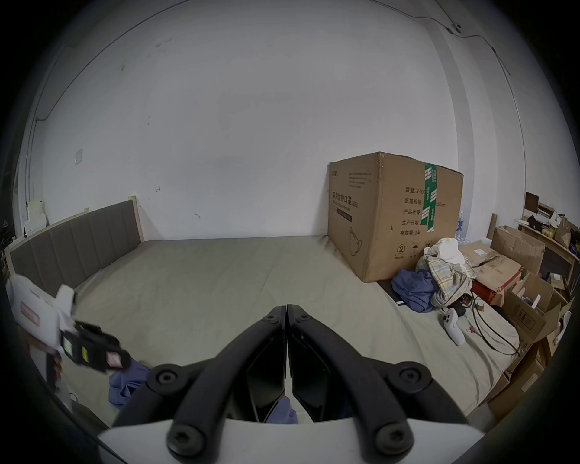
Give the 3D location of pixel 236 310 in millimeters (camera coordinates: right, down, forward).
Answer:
(-169, 246, 490)

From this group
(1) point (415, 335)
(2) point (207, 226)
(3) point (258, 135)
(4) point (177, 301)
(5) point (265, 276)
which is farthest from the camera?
(2) point (207, 226)

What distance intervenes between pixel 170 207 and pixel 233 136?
2.273ft

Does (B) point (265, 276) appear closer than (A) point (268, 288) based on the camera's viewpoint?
No

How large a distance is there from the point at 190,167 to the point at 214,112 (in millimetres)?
409

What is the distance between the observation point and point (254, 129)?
3.156ft

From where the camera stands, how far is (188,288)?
57.9cm

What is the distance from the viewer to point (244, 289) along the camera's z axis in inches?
23.61

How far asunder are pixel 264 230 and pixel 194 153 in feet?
2.40

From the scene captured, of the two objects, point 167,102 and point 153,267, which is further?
point 167,102

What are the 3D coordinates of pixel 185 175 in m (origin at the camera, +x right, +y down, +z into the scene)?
(-0.725, -0.393, 1.013)

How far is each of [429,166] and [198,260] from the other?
1142 millimetres

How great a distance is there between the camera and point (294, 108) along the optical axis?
0.93 m

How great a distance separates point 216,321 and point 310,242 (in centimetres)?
73.4

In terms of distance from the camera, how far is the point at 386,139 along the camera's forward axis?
1018 millimetres

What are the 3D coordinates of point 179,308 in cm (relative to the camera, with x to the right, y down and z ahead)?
(-37.3, 25.8, 46.7)

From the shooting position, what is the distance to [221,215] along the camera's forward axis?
3.679ft

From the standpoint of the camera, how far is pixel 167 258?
0.82m

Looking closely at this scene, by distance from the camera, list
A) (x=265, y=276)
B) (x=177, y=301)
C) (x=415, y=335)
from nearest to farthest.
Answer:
(x=415, y=335) < (x=177, y=301) < (x=265, y=276)

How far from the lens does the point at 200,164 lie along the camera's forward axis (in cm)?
100.2

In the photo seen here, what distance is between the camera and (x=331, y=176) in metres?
1.04

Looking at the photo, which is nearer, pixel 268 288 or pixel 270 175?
pixel 268 288

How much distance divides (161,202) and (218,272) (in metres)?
0.83
